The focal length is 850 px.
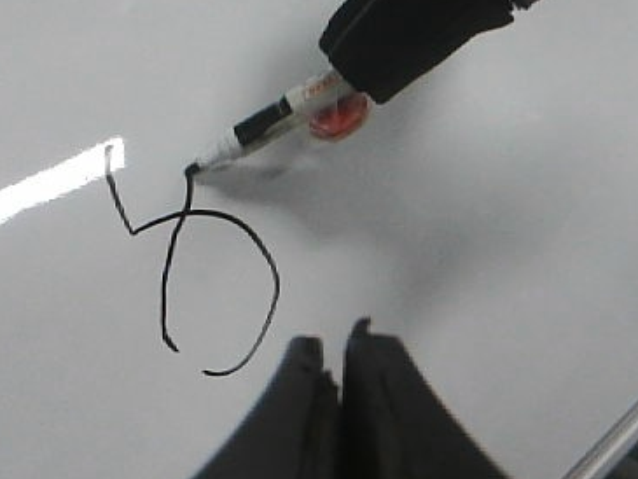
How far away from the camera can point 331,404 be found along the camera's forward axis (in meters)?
0.111

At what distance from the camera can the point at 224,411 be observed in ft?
1.274

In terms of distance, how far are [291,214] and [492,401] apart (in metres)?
0.150

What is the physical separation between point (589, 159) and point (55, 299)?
31.5 cm

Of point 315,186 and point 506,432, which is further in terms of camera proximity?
point 506,432

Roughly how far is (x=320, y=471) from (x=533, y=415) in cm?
40.4

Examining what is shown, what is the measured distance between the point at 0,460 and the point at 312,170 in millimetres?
187

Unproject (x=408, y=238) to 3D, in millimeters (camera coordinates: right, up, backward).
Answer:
(46, 0, -442)

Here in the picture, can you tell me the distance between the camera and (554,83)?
49.8cm

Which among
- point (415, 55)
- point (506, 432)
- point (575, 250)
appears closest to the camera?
point (415, 55)

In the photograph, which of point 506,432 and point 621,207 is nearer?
point 506,432

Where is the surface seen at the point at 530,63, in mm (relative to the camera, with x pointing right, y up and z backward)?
(123, 102, -491)

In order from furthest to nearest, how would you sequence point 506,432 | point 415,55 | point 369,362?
point 506,432
point 415,55
point 369,362

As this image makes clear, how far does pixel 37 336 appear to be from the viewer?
0.355 meters

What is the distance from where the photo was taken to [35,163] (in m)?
0.361

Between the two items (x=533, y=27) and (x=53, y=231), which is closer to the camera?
(x=53, y=231)

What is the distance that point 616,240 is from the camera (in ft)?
1.676

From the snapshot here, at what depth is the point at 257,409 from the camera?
0.336 ft

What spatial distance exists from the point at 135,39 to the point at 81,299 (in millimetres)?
118

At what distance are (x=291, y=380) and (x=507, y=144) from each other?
0.389 meters

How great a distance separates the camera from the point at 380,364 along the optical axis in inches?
4.45

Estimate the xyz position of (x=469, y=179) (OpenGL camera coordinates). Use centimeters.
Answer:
(8.2, 3.3, -46.4)

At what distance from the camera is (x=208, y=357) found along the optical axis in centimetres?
38.8
